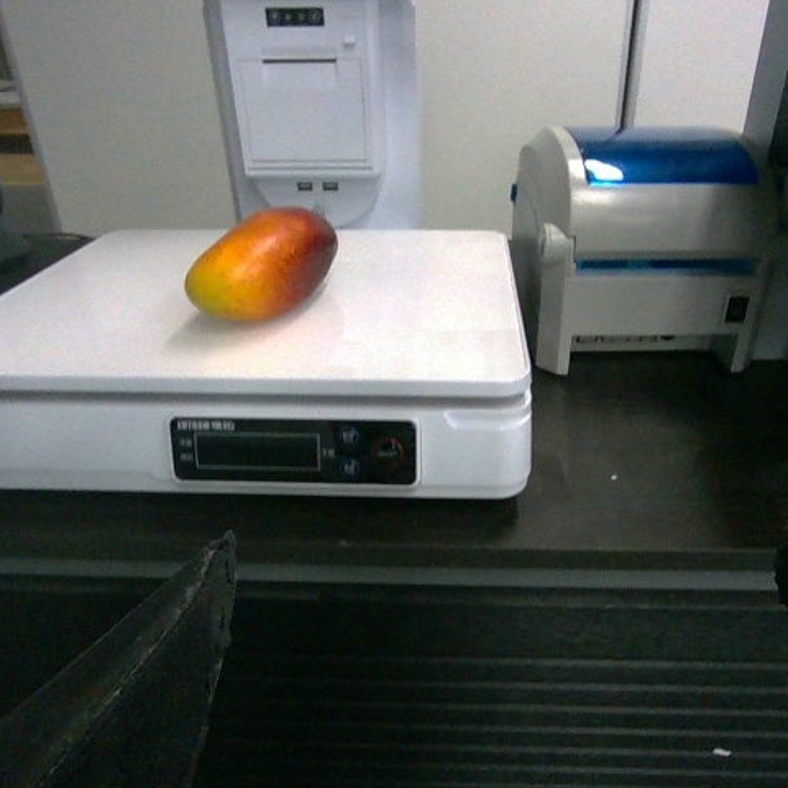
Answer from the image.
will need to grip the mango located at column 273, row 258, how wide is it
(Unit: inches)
~2.3 inches
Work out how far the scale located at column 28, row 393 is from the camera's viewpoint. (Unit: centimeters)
~35.8 centimeters
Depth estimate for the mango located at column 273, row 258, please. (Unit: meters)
~0.383 meters
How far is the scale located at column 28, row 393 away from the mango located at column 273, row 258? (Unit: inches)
~5.9 inches
